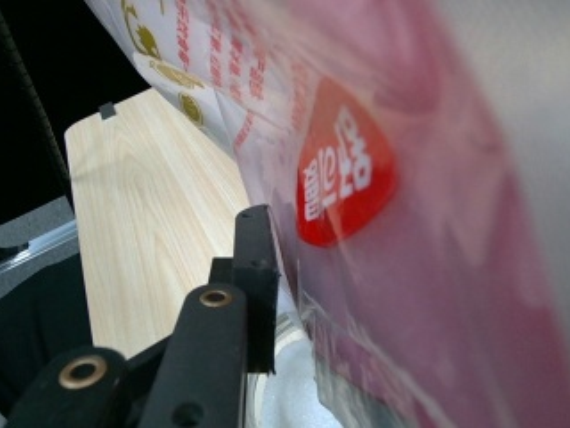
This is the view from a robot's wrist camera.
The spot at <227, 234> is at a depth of 12.2 in.
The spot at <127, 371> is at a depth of 2.1 in.
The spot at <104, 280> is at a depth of 11.9 in.
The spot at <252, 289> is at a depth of 3.1 in.
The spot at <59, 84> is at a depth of 36.8 in.
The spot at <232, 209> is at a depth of 13.0 in.
